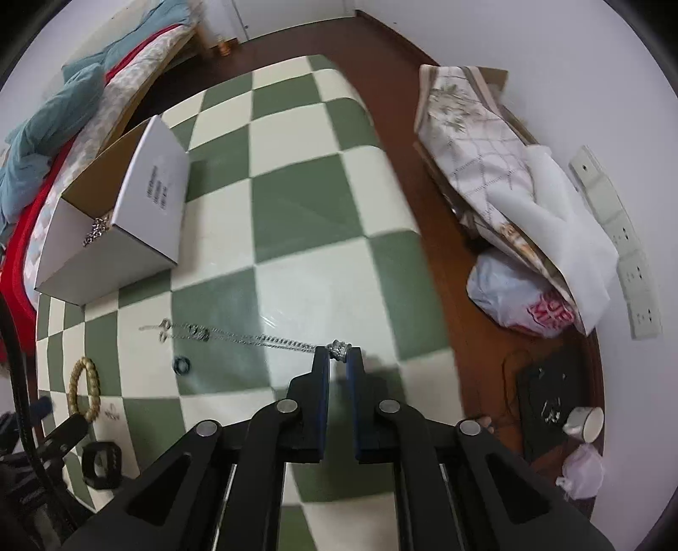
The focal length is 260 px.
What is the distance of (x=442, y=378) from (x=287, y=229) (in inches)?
5.41

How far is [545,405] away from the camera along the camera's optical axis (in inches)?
17.48

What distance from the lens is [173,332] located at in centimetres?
16.4

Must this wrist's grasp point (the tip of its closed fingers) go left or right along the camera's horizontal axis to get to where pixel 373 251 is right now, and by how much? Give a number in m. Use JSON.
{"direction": "right", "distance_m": 0.021}

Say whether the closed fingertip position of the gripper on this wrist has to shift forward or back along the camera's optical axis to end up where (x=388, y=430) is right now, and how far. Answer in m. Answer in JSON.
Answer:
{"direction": "back", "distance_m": 0.060}

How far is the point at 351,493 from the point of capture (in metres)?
0.121

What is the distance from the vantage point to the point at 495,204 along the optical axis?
0.407m

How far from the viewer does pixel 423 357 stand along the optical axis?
0.140m

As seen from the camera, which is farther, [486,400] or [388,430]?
[486,400]

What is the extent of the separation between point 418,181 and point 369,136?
22.11 inches

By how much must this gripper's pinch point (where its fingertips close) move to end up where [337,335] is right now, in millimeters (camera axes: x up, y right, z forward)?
(9, -1, 21)

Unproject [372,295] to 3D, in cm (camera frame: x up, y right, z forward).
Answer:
(-0.4, 2.1, 15.4)

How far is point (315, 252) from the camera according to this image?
16.6 cm

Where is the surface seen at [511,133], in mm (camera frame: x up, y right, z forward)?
(381, 429, 452)

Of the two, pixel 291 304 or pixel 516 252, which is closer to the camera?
pixel 291 304

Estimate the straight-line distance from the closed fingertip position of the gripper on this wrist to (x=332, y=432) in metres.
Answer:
0.047

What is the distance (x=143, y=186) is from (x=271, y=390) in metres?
0.166

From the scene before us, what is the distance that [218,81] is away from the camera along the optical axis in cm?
105.4

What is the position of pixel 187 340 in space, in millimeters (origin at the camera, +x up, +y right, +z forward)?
(-37, -105, 161)

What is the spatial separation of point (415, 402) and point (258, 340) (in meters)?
0.101

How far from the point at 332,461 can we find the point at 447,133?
0.569 metres

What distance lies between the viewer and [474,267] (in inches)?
22.39

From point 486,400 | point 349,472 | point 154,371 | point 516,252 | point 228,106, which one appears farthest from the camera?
point 486,400

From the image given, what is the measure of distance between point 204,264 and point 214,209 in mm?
48

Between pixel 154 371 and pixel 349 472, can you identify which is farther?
pixel 154 371

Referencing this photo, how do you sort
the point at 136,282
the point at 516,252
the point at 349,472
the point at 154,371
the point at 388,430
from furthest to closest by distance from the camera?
1. the point at 516,252
2. the point at 136,282
3. the point at 154,371
4. the point at 349,472
5. the point at 388,430

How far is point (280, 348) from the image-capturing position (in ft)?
0.498
